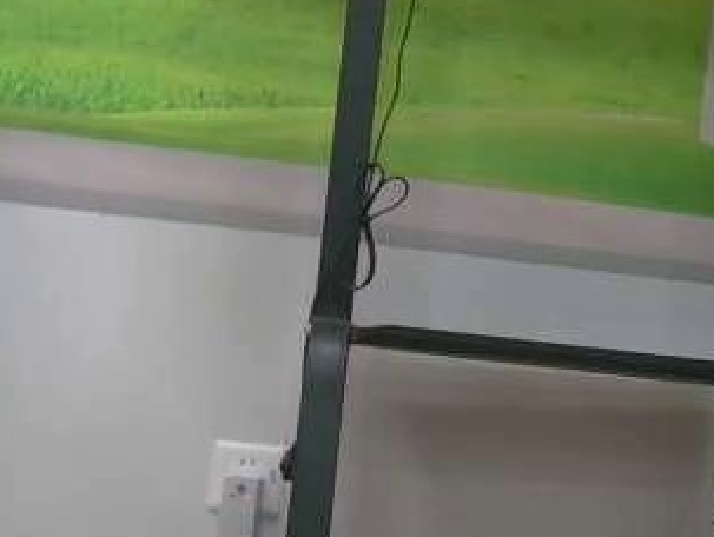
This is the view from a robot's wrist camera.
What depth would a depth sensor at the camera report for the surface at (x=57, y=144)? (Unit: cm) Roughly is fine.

118 centimetres

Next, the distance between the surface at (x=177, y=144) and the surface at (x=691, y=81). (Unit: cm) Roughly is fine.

64 centimetres

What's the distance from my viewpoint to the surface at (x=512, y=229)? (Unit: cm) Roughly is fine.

116 centimetres

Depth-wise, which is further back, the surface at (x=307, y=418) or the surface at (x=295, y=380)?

The surface at (x=295, y=380)

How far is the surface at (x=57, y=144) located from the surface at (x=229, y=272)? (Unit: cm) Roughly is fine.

25 centimetres

